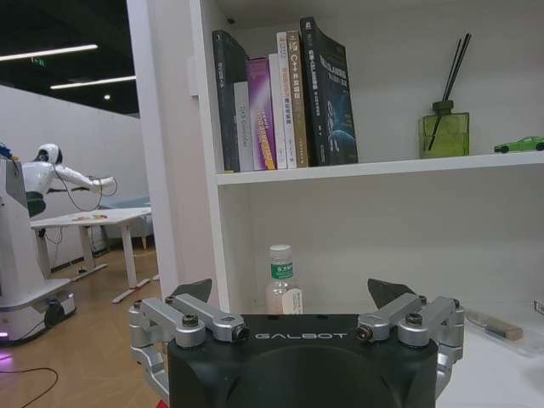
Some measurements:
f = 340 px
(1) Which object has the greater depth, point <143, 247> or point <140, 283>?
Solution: My answer is point <143, 247>.
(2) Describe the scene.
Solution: A black and silver gripper faces white shelves holding a row of books, a green glass container with dark sticks, a small green toy car and a clear bottle with a white cap. To the left, past a white partition, a white robot arm stands near a white table on a tan floor.
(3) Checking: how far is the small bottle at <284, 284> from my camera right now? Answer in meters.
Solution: I'd say 0.61 metres.
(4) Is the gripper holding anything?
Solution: No, the gripper's jaws are open and don't appear to be holding anything.
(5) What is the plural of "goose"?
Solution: Geese
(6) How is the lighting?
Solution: The lighting is soft and fairly even on the shelves, with a darker ceiling area at the upper left.
